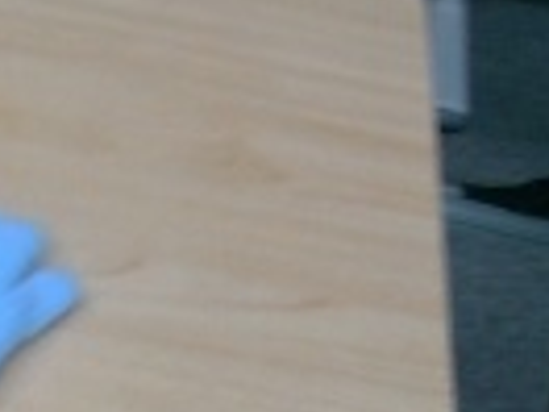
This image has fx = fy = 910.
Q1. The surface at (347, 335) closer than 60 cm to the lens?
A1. yes

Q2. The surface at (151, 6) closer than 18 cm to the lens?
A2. no

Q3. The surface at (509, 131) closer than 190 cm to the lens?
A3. yes

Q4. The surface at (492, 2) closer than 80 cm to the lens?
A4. no

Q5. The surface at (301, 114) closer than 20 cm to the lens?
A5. no

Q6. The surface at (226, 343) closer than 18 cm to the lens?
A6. no

